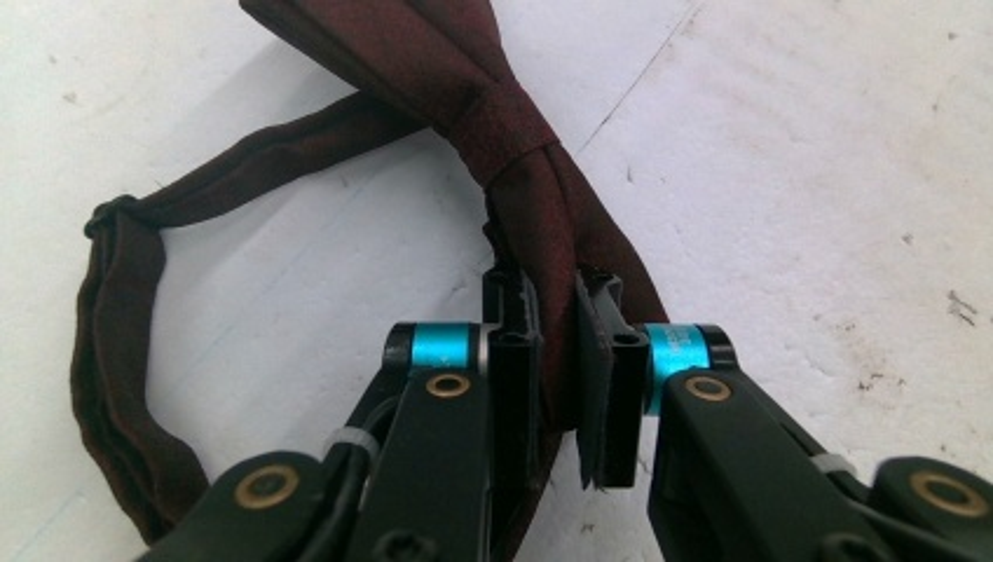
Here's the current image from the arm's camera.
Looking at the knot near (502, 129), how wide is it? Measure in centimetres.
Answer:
1.6 cm
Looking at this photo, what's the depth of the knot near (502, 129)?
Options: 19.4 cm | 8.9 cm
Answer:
8.9 cm
